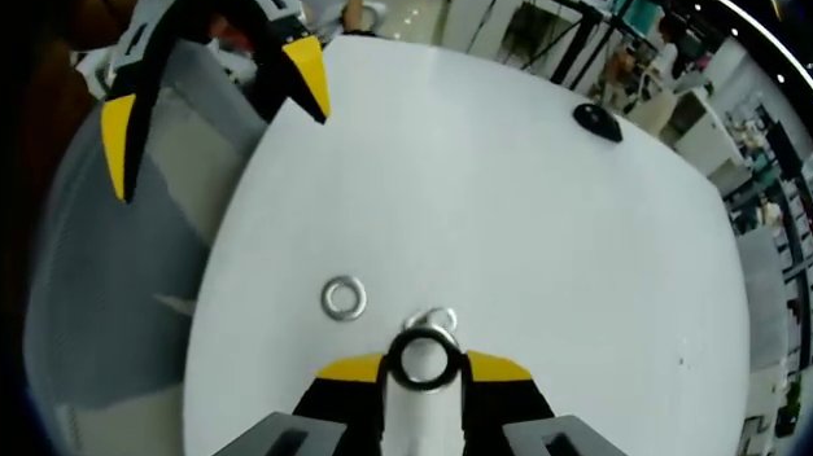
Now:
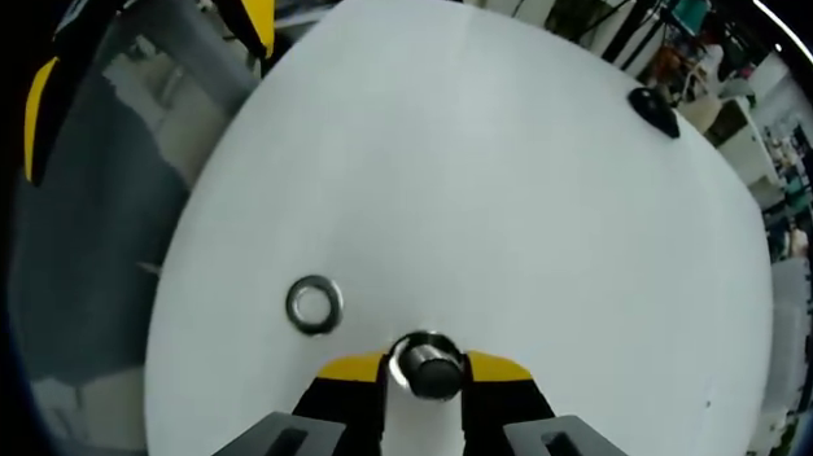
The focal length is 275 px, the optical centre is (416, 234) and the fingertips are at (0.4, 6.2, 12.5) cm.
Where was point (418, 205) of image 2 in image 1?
[412, 220]
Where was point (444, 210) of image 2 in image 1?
[431, 222]
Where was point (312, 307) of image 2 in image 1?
[343, 301]
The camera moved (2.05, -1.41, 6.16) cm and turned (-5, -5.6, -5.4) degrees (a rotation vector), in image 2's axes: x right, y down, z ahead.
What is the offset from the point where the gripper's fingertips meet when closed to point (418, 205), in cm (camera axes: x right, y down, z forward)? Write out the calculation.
In image 1: (412, 220)
Lens distortion: small
With the camera's turn undone = (412, 220) rotated by (5, 5.6, 5.4) degrees = (441, 197)
Disparity in x = 441 - 418 = 23 px
Pixels from centre = 441 - 416 = 25 px
Depth = (focal length × move right - pixels from centre × move ahead) / disparity = (275 × 2.05 - 25 × 6.16) / 23 = (563.75 - 154) / 23 = 409.75 / 23 = 17.8 cm
Right of the camera = (x - centre x) × depth / focal length = (418 - 416) × 17.8 / 275 = 0.1 cm
Down from the camera = (y - centre y) × depth / focal length = (205 - 234) × 17.8 / 275 = -1.9 cm
Offset = (right, down, depth) - fingertips = (0.1, -1.9, 17.8) - (0.4, 6.2, 12.5) = (-0.3, -8.1, 5.3) cm
Is that point where the fingertips would close? no
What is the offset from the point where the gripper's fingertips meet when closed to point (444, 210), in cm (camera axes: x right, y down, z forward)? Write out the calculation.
In image 1: (431, 222)
Lens distortion: small
With the camera's turn undone = (431, 222) rotated by (5, 5.6, 5.4) degrees = (461, 200)
Disparity in x = 461 - 444 = 17 px
Pixels from centre = 461 - 416 = 45 px
Depth = (focal length × move right - pixels from centre × move ahead) / disparity = (275 × 2.05 - 45 × 6.16) / 17 = (563.75 - 277.2) / 17 = 286.55 / 17 = 16.9 cm
Right of the camera = (x - centre x) × depth / focal length = (444 - 416) × 16.9 / 275 = 1.7 cm
Down from the camera = (y - centre y) × depth / focal length = (210 - 234) × 16.9 / 275 = -1.5 cm
Offset = (right, down, depth) - fingertips = (1.7, -1.5, 16.9) - (0.4, 6.2, 12.5) = (1.3, -7.7, 4.4) cm
Is that point where the fingertips would close? no
